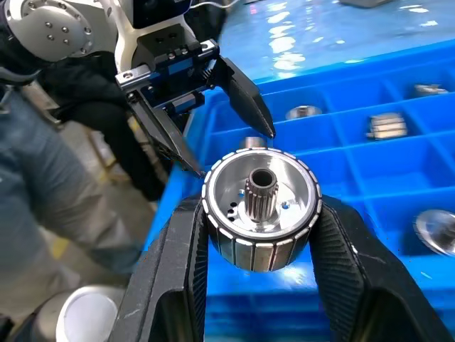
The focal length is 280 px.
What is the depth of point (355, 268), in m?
0.062
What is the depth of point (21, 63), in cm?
25.4
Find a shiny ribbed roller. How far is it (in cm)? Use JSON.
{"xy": [259, 206], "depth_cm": 7.9}
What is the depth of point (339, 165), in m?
0.208
